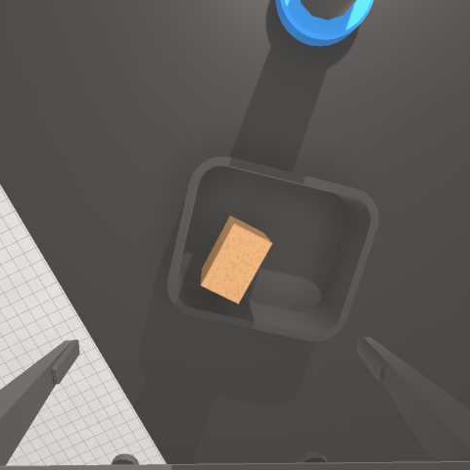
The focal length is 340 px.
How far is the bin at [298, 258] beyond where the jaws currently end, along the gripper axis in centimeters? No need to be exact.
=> 25
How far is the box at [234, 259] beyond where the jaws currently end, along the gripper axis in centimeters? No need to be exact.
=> 19
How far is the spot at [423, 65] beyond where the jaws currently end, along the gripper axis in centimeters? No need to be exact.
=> 26
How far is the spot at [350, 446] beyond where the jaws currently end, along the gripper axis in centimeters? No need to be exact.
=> 24
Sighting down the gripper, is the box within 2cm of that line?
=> No.
